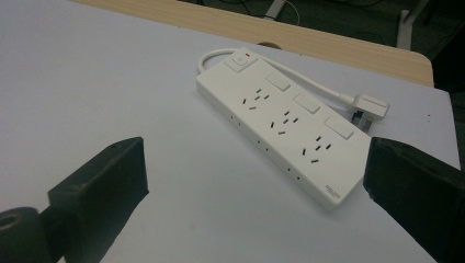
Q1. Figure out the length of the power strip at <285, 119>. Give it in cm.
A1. 21.0 cm

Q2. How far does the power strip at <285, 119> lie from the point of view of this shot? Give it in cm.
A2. 26.2 cm

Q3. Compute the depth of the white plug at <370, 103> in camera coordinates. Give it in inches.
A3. 10.2 in

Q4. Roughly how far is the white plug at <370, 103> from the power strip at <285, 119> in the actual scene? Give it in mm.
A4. 94 mm

